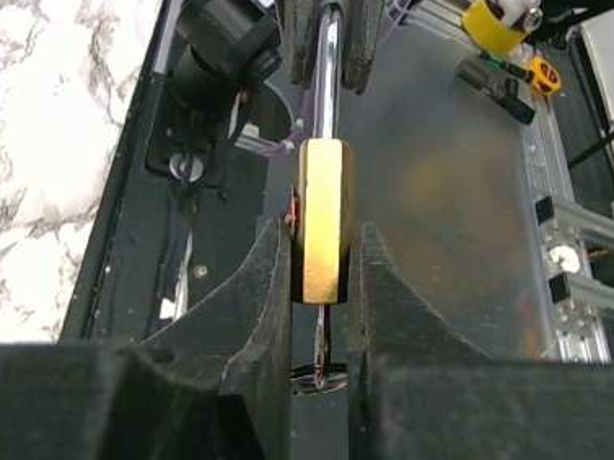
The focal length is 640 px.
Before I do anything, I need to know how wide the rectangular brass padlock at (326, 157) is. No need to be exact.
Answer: 1 centimetre.
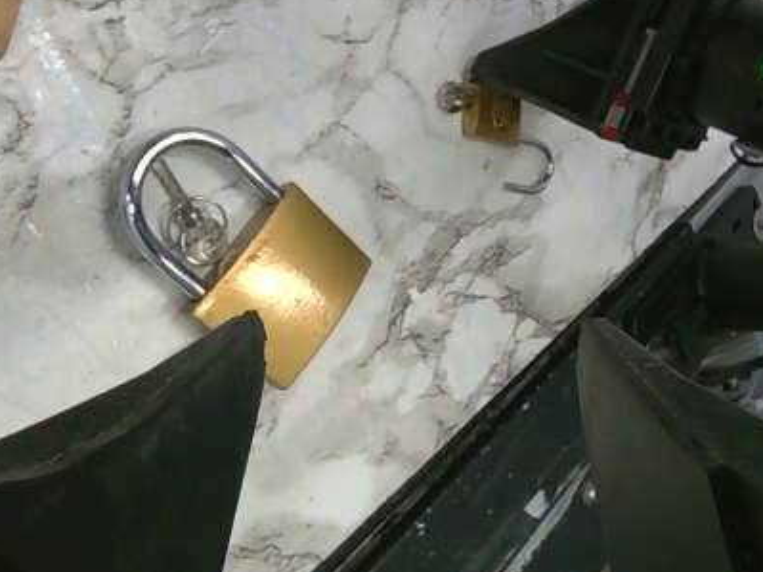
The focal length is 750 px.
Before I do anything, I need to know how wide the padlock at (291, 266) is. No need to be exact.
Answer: 6 centimetres.
